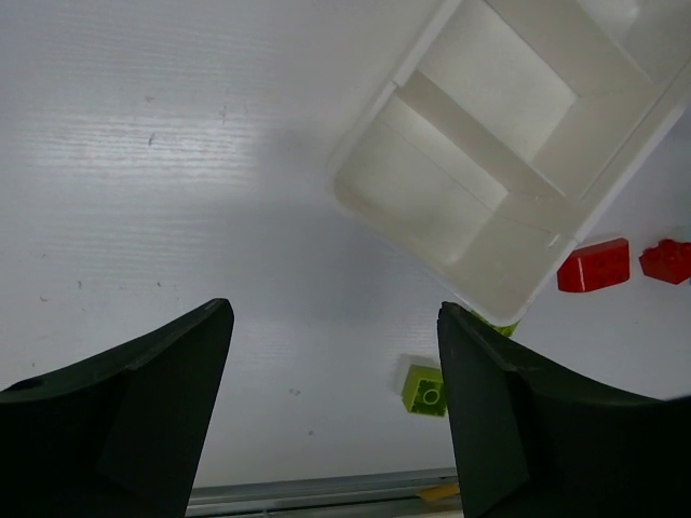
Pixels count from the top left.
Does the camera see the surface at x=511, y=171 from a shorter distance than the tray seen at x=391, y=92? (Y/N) N
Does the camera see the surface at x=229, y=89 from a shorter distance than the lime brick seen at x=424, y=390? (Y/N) Y
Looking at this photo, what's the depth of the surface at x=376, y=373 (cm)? 35 centimeters
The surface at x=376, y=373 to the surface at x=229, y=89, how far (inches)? 9 inches
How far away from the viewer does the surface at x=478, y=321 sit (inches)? 5 inches
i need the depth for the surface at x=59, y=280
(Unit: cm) 29 centimeters
